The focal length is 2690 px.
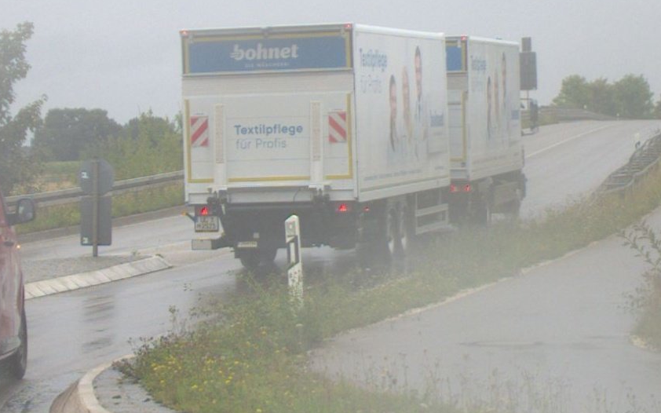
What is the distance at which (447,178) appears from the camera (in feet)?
140

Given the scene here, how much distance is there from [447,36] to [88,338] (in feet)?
85.2

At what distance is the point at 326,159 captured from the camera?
124 feet

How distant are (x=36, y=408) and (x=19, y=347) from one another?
19.8 inches

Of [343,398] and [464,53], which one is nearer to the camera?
[343,398]

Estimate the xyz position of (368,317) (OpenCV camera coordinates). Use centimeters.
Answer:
(31, 89, 2182)

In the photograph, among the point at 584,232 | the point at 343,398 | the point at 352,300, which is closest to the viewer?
the point at 343,398

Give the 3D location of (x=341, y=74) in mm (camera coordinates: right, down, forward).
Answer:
(150, -1838, 37679)

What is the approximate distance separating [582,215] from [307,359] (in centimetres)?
2478

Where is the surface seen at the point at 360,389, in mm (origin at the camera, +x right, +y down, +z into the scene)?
(178, 1070, 15836)

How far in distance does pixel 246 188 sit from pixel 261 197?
0.26 meters

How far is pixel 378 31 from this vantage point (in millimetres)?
37821

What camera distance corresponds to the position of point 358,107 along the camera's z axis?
3743 cm

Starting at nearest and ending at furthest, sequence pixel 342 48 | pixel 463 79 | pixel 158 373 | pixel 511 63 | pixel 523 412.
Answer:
pixel 523 412 < pixel 158 373 < pixel 342 48 < pixel 463 79 < pixel 511 63

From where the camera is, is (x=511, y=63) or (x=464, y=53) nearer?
(x=464, y=53)

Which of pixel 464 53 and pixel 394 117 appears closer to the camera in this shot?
pixel 394 117

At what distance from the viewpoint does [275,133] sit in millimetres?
37947

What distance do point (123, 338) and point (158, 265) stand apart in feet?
73.1

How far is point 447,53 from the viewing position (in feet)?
141

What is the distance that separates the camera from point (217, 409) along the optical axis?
1527cm

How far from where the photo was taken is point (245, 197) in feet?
125

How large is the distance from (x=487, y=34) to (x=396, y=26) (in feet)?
25.2

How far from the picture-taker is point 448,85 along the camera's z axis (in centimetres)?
4315
